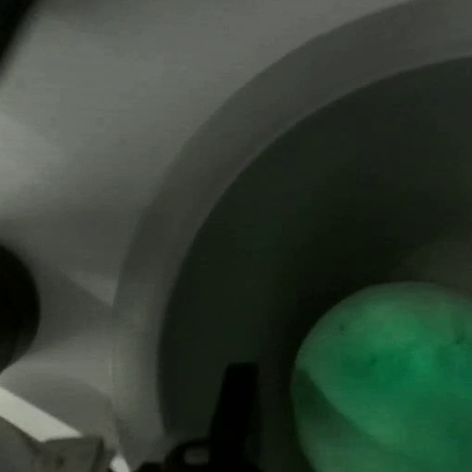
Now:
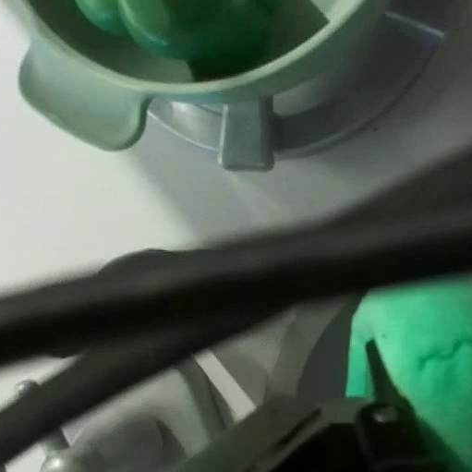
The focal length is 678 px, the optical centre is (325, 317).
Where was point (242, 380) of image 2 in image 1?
[67, 414]
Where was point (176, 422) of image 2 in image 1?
out of view
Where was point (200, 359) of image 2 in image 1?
out of view
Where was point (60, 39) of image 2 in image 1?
out of view
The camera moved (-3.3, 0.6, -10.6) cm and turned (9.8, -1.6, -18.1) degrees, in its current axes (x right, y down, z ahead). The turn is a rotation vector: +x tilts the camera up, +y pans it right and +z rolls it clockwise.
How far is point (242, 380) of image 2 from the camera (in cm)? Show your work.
Same point in image 1: (67, 414)
Lens distortion: small
Corrected for the turn = (67, 414) rotated by (-9.8, 1.6, 18.1) degrees = (45, 447)
Shift in x = 45 - 242 = -197 px
Pixels from centre = 45 - 325 = -280 px
Depth = (focal length · move right - pixels from centre · move ahead) / shift = (678 · (-3.3) - (-280) · (-10.6)) / (-197) = (-2237.4 - 2968) / (-197) = -5205.4 / (-197) = 26.4 cm
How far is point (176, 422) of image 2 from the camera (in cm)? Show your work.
Same point in image 1: out of view, so can't triangulate
Depth ≈ 25.4 cm
